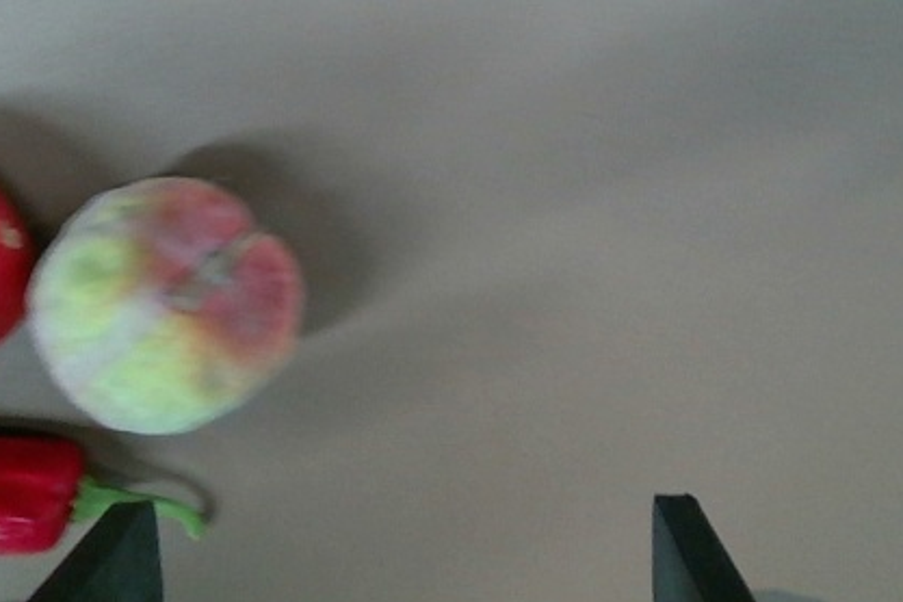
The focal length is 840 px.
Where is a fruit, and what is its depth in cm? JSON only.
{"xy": [165, 304], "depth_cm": 21.7}
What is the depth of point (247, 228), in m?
0.246
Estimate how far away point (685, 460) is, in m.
0.323
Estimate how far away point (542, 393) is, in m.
0.310
